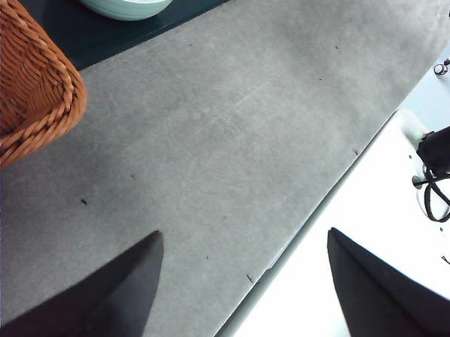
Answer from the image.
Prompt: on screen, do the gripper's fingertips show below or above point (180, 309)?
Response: above

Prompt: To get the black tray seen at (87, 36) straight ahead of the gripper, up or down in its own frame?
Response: up

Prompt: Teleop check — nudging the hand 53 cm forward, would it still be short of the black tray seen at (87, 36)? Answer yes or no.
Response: no

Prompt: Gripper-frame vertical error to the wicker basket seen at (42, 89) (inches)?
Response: 1.2 in up

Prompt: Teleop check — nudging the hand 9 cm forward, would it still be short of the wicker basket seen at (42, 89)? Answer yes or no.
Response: yes

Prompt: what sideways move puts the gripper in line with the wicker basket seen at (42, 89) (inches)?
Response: 5.8 in left

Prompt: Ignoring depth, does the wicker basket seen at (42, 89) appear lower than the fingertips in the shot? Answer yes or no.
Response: no

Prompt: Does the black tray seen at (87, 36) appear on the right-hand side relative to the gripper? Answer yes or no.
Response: no

